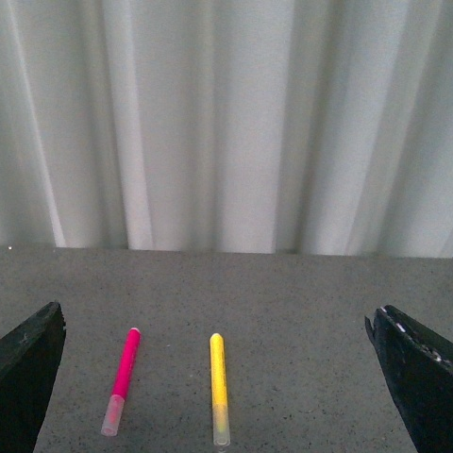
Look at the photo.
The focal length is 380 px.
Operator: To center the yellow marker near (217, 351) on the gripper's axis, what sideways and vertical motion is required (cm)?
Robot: It's 3.3 cm to the right and 27.2 cm down in the gripper's frame.
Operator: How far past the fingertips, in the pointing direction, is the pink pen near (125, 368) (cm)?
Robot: 21.2 cm or so.
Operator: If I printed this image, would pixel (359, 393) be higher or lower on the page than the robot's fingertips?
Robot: In the image, pixel (359, 393) appears lower than the robot's fingertips.
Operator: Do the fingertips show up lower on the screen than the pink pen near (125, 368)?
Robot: No.
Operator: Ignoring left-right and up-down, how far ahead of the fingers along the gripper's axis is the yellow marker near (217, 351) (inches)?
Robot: Roughly 9.2 in.
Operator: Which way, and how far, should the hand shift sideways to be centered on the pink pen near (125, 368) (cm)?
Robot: I'd say 7.1 cm to the left.
